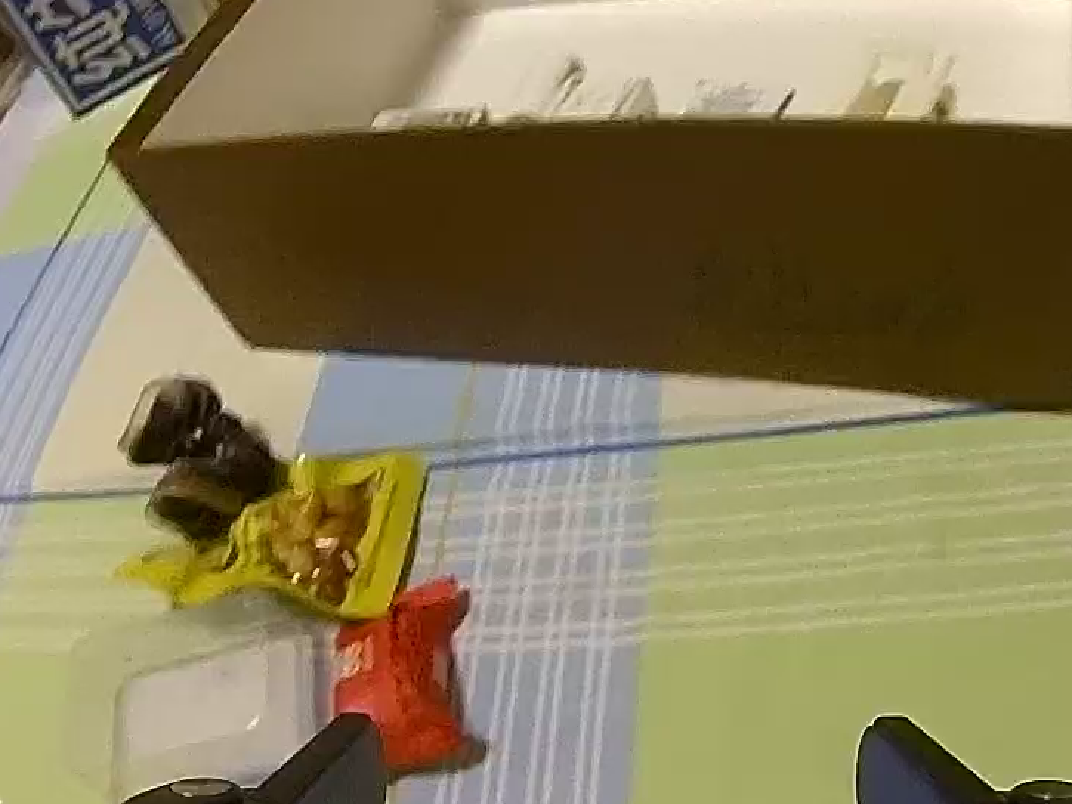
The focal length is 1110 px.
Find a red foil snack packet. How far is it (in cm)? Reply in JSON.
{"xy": [407, 674], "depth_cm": 33.2}
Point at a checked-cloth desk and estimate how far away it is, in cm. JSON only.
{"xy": [921, 634], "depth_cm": 31.9}
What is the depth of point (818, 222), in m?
0.31
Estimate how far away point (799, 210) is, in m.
0.31
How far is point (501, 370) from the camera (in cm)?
42.0
